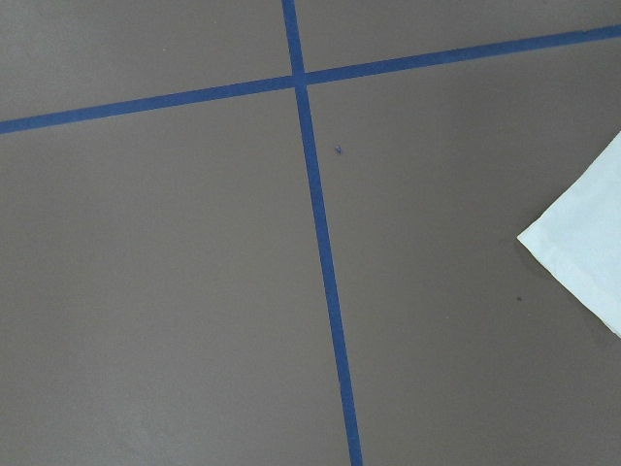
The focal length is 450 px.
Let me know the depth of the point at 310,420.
14.9 in

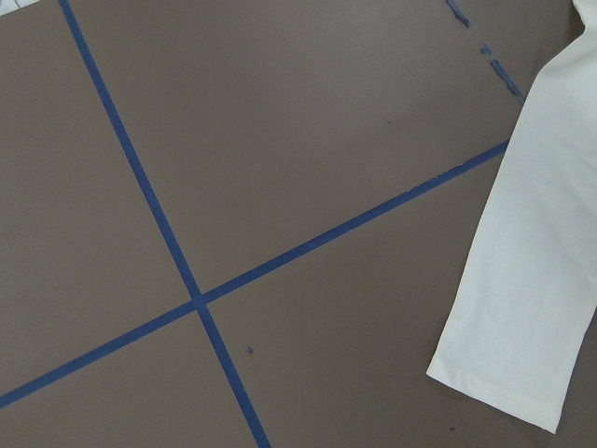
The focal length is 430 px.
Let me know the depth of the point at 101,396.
15.1 in

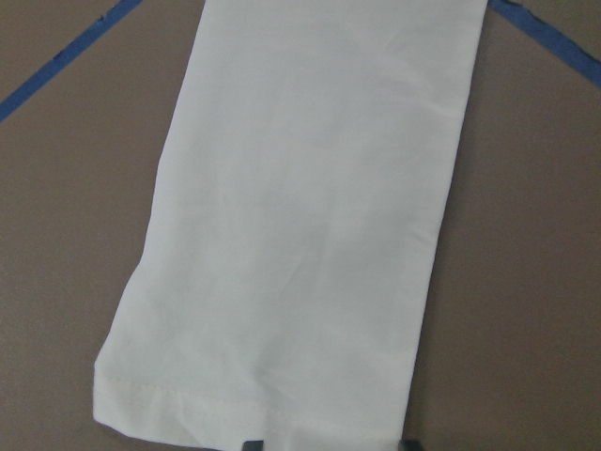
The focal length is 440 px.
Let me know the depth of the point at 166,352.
6.9 in

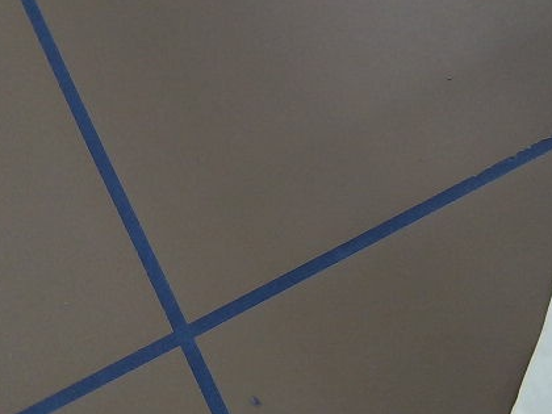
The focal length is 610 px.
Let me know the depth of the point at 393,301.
16.1 in

